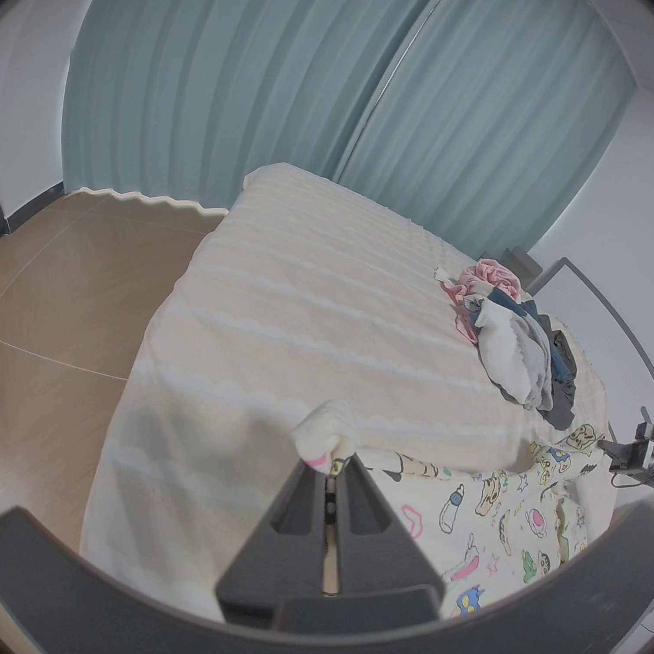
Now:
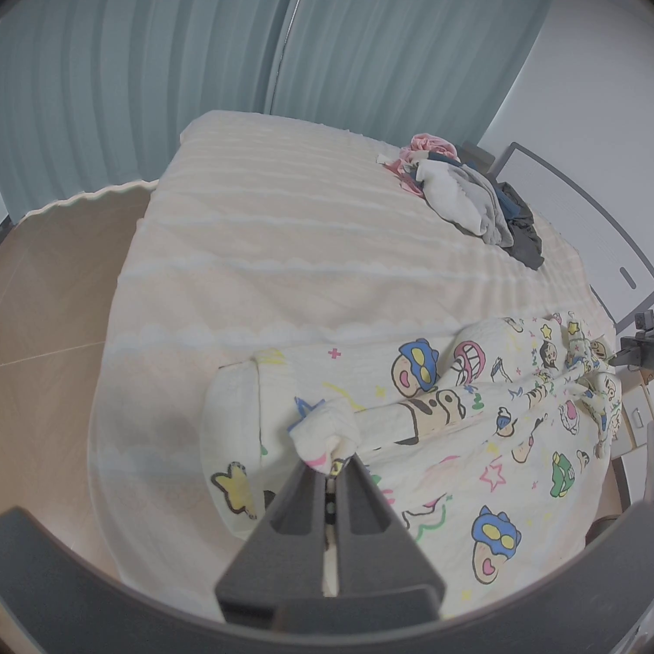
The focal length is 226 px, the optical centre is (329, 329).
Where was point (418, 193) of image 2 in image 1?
[473, 340]
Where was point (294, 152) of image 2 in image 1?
[353, 258]
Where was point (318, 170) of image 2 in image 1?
[375, 298]
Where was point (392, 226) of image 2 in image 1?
[439, 416]
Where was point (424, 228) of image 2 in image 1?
[471, 409]
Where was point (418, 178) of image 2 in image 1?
[478, 323]
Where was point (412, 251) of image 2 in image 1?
[451, 464]
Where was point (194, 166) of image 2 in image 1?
[234, 261]
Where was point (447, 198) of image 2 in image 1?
[502, 358]
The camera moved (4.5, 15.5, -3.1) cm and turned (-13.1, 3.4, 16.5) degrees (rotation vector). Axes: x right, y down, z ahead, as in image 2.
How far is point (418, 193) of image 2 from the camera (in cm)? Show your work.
Match in image 1: (473, 340)
Lens distortion: too large to triangulate
Estimated depth ≈ 44.5 cm
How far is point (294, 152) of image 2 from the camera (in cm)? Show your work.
Match in image 1: (353, 258)
Lens distortion: too large to triangulate
Estimated depth ≈ 41.6 cm
